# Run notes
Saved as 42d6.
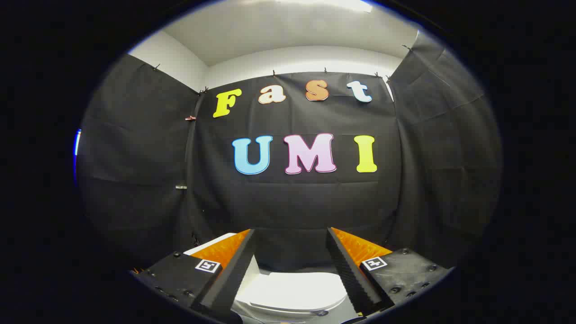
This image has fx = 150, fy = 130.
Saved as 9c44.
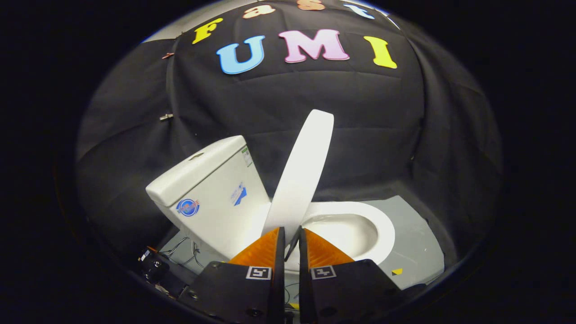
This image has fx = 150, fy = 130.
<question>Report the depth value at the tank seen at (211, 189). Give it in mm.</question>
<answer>304 mm.</answer>
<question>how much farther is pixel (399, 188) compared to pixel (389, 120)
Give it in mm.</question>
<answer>230 mm.</answer>
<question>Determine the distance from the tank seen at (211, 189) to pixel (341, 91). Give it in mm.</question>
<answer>766 mm.</answer>
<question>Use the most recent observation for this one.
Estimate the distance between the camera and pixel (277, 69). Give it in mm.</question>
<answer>621 mm.</answer>
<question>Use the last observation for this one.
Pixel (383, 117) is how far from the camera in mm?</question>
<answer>684 mm.</answer>
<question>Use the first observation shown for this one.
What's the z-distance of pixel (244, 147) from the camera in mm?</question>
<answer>1125 mm.</answer>
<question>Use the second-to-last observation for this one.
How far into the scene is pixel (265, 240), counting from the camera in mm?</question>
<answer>970 mm.</answer>
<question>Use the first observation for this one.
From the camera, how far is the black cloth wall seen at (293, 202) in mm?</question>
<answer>981 mm.</answer>
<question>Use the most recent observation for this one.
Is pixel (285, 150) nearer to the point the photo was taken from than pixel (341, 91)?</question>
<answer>Nope.</answer>
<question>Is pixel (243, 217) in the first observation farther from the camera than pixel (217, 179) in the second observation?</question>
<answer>Yep.</answer>
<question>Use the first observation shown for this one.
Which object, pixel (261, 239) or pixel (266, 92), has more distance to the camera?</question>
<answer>Pixel (266, 92).</answer>
